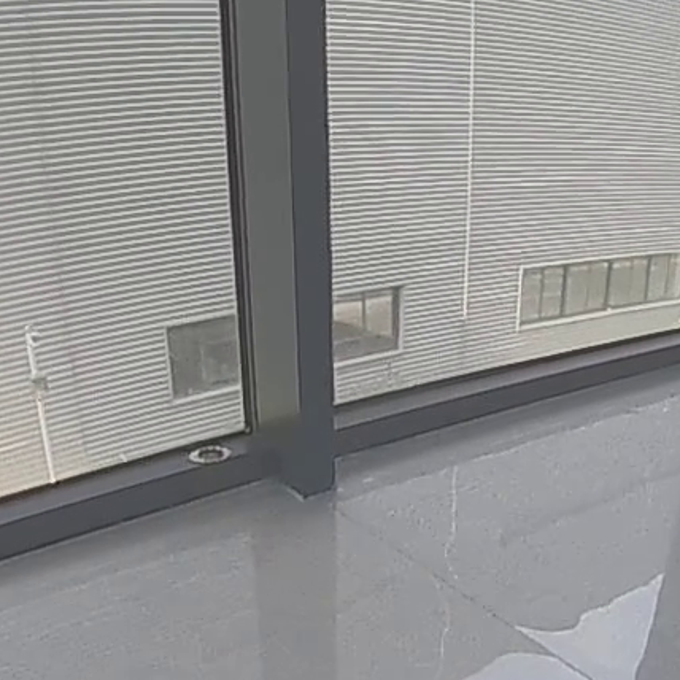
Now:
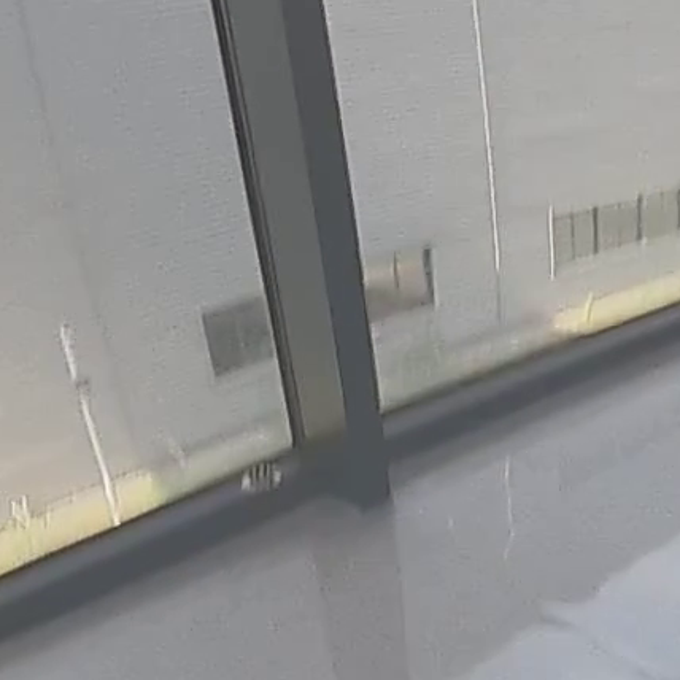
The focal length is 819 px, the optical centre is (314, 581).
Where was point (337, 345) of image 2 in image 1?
[299, 340]
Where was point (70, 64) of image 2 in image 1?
[75, 29]
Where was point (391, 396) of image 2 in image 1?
[346, 393]
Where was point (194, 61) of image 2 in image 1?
[194, 44]
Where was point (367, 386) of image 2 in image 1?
[324, 381]
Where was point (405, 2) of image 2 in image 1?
[402, 19]
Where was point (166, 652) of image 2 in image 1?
[96, 606]
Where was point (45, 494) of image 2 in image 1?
out of view
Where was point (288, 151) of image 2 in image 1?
[272, 138]
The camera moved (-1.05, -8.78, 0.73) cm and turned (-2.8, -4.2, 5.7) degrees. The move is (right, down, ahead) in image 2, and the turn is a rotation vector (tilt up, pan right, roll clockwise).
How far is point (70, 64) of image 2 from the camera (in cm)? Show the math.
In image 1: (75, 29)
Lens distortion: too large to triangulate
Depth by eye: about 97.0 cm
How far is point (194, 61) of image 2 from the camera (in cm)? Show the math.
In image 1: (194, 44)
Lens distortion: too large to triangulate
Depth by eye: about 105.4 cm
